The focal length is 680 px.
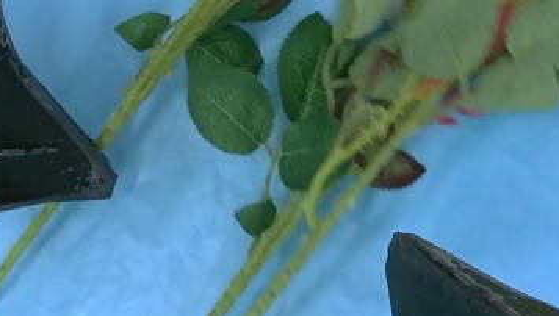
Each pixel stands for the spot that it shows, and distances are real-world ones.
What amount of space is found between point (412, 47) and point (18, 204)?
16.1cm

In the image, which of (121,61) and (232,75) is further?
(121,61)

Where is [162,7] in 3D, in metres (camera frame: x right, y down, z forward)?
(-0.056, -0.072, 0.318)

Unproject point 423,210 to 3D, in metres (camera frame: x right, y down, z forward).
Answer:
(0.058, 0.021, 0.287)

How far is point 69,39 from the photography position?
0.319 metres

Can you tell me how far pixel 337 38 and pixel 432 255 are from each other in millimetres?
154

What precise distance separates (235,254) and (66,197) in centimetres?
7.6

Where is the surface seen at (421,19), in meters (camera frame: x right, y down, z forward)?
(0.050, -0.049, 0.248)

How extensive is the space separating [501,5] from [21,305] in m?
0.231

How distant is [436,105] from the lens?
9.96 inches

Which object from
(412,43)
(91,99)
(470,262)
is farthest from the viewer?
(91,99)

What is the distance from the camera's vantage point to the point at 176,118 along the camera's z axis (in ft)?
1.005

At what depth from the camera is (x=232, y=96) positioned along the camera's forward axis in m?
0.289

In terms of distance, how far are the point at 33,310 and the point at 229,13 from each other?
15.9 centimetres

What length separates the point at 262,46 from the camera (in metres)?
0.307

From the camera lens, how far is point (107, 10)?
32.0 centimetres

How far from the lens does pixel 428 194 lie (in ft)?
0.945

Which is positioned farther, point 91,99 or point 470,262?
point 91,99

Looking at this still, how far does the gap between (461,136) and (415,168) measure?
26mm

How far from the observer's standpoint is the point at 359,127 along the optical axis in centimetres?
26.1

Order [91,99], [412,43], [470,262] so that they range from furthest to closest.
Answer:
[91,99] → [470,262] → [412,43]

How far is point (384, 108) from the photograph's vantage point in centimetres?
25.7
